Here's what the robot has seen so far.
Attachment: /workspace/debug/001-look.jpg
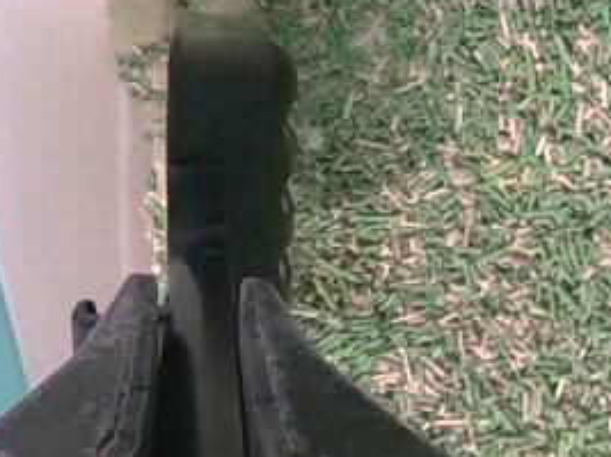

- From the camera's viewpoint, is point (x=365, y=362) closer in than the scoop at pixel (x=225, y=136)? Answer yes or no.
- No.
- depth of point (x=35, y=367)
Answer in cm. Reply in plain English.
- Point (x=35, y=367) sits about 30.4 cm away.
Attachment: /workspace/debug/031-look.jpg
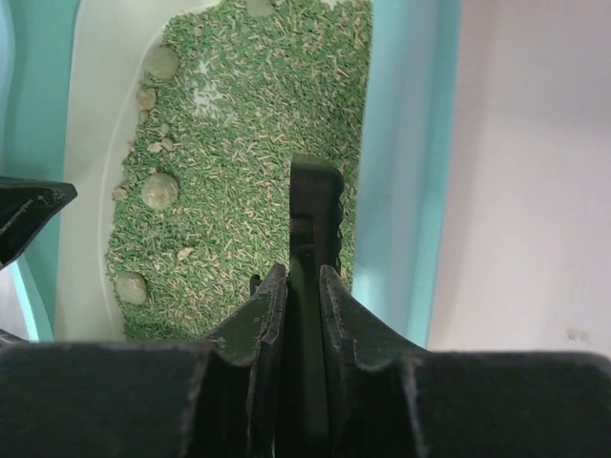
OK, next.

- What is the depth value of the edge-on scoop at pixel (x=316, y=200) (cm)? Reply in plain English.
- Roughly 18.3 cm.
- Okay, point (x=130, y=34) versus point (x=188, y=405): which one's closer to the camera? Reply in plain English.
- Point (x=188, y=405), I think.
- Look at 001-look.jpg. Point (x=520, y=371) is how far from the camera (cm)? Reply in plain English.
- About 25.4 cm.
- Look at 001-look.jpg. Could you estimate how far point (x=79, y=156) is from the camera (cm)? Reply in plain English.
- 33.1 cm from the camera.
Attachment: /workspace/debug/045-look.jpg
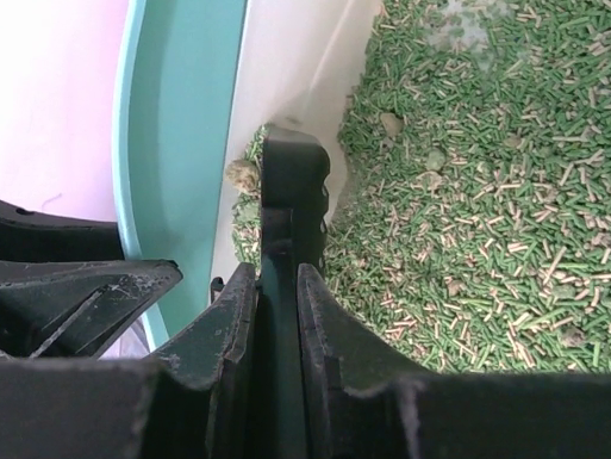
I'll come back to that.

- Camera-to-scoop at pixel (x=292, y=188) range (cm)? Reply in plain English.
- 17.5 cm, roughly.
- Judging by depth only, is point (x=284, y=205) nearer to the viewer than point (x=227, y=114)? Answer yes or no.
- Yes.
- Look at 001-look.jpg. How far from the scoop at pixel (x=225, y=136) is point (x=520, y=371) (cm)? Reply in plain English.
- I get 12.1 cm.
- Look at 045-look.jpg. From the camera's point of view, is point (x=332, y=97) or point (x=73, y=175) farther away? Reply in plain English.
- That would be point (x=73, y=175).
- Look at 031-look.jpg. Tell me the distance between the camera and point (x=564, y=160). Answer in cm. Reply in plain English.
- Depth: 28.1 cm.
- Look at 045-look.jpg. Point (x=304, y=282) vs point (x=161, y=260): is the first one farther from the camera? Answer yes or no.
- No.
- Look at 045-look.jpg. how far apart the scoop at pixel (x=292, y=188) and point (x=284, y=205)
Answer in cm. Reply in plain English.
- Around 0.7 cm.
